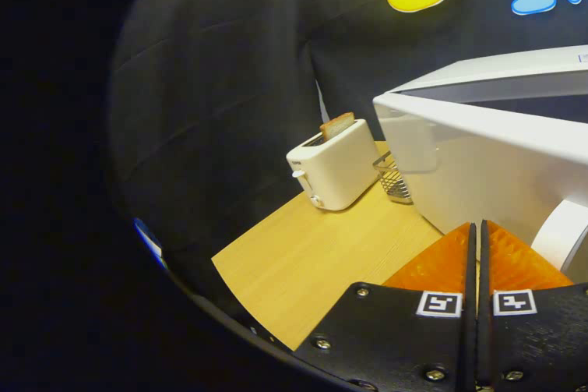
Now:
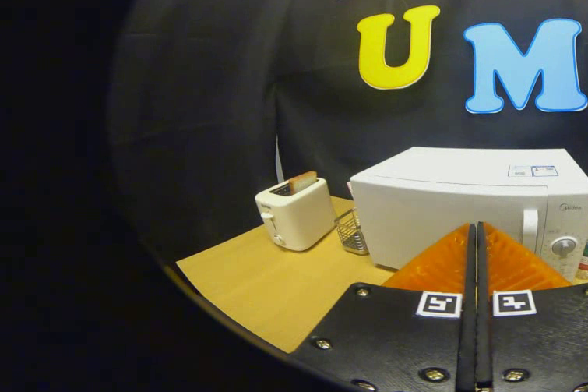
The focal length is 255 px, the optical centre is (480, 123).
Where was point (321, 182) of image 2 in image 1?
[359, 123]
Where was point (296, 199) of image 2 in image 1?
[327, 148]
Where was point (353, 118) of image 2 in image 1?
[391, 52]
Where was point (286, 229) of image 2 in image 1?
[321, 186]
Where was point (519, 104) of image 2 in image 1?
out of view
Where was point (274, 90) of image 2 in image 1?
[306, 48]
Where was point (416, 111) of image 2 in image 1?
[457, 26]
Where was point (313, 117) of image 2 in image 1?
[350, 62]
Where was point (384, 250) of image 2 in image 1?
[430, 197]
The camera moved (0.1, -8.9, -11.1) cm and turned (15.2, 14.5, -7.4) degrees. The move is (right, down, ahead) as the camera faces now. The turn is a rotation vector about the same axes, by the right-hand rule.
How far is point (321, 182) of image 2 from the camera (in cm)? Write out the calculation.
Match in image 1: (359, 123)
Lens distortion: too large to triangulate
Depth: about 56.0 cm
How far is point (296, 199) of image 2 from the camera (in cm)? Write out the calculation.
Match in image 1: (327, 148)
Lens distortion: too large to triangulate
Depth: about 44.6 cm
